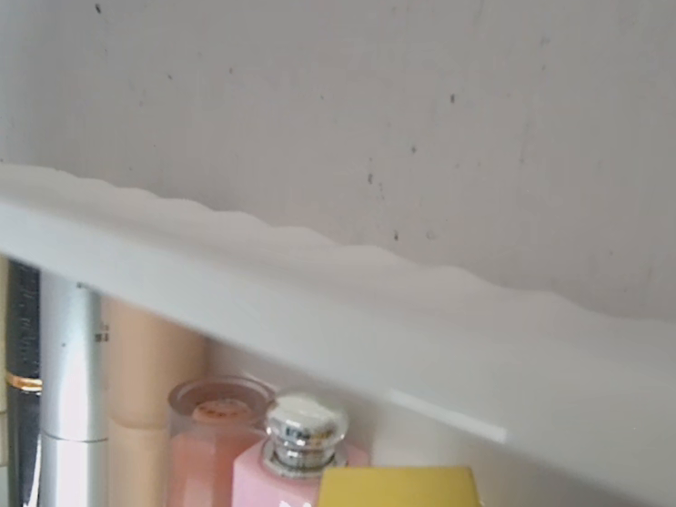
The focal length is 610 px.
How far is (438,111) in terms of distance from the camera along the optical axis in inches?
4.25

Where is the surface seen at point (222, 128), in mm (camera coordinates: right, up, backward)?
(-25, 26, -136)

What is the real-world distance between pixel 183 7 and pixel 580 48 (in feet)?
0.285

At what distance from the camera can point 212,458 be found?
0.121m

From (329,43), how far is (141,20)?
0.054 m

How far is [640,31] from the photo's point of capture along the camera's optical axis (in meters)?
0.089

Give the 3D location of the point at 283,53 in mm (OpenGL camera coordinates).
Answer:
(-10, 38, -125)

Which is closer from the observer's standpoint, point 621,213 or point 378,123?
point 621,213

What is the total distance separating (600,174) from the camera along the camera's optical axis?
94mm

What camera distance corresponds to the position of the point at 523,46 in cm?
9.8

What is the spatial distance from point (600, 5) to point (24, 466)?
16.2 cm

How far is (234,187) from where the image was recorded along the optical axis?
5.33 inches

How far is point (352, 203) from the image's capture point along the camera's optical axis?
119 mm

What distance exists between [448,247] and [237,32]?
0.063 meters

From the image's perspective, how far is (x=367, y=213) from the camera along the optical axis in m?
0.118

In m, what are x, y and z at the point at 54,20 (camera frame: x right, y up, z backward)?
(-0.074, 0.057, -0.163)

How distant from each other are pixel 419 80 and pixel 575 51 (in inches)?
1.05

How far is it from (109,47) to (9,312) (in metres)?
0.067

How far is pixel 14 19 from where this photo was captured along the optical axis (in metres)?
0.172
